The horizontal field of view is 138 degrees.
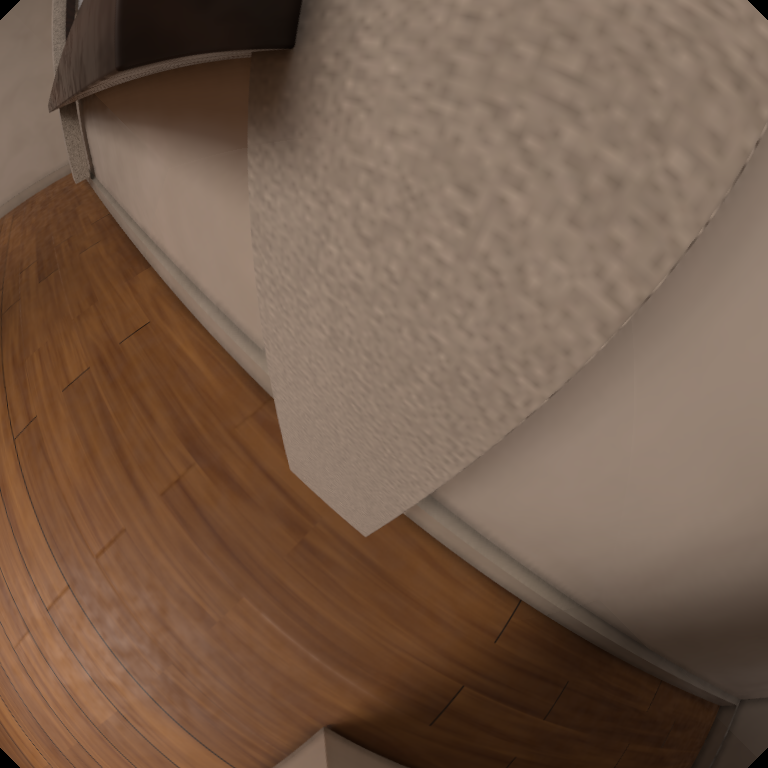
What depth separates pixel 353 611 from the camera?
0.470 m

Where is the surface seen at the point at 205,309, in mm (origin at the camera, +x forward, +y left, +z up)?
(655, 419, 175)

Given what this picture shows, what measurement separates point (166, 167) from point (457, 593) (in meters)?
1.034

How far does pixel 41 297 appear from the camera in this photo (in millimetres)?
658

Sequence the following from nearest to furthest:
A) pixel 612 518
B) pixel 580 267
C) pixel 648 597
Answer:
pixel 580 267, pixel 612 518, pixel 648 597

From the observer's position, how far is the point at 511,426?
0.114m

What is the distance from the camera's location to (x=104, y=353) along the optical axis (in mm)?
625

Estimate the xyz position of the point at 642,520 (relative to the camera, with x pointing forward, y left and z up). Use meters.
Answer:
(0.245, -0.283, -0.150)

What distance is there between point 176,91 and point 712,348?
0.722m

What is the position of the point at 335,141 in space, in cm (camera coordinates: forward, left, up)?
(8.3, 1.6, 8.0)

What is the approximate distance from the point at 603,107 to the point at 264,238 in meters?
0.150

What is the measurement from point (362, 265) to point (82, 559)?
2.545 feet

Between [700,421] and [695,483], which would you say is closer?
[700,421]

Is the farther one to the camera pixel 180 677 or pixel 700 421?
pixel 180 677

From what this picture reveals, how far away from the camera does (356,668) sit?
407 mm

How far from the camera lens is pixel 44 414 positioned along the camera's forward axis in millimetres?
489

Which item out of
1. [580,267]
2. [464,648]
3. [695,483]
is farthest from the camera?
[464,648]

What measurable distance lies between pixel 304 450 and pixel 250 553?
1.064 ft

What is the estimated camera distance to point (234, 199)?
36.5 centimetres

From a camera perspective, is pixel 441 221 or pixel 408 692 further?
pixel 408 692

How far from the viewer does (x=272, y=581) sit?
1.548 ft

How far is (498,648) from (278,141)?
774 mm

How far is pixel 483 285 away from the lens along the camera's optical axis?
0.285 ft
